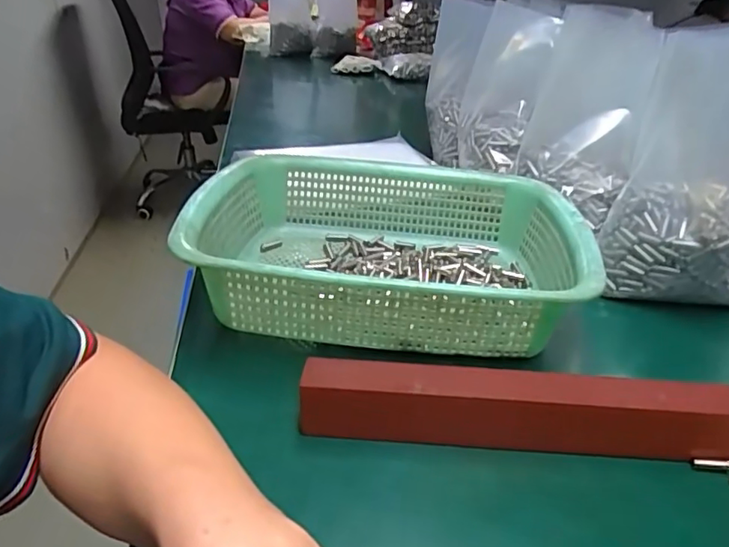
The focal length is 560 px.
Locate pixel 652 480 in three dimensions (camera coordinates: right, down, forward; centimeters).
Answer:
(16.1, 11.5, 30.8)

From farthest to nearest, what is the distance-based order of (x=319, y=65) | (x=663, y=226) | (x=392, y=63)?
(x=319, y=65), (x=392, y=63), (x=663, y=226)

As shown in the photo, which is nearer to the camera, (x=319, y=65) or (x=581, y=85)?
(x=581, y=85)

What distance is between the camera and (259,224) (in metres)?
0.526

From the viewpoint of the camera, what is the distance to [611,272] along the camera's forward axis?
1.546 ft

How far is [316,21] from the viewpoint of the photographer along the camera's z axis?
1576mm

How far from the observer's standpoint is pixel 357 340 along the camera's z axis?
0.386 metres

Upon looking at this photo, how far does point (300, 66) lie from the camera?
1591 millimetres

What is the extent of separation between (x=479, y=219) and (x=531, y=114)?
0.178m

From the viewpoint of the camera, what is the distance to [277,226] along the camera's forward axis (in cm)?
53.6

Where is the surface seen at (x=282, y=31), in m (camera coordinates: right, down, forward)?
(-0.235, -0.699, 1.600)

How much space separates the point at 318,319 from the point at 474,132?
14.98 inches

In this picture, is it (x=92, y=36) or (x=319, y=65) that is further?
(x=92, y=36)

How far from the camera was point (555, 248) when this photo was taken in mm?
454

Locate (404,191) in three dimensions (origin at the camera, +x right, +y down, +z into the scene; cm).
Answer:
(3.8, -7.9, 53.0)

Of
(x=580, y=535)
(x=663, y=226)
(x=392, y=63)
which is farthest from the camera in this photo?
(x=392, y=63)

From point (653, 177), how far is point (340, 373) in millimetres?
374

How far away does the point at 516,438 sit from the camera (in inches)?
12.62

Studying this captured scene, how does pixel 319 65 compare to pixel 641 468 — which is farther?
pixel 319 65

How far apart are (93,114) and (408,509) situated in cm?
235.0

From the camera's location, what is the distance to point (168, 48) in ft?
6.924

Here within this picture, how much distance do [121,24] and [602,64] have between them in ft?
6.644
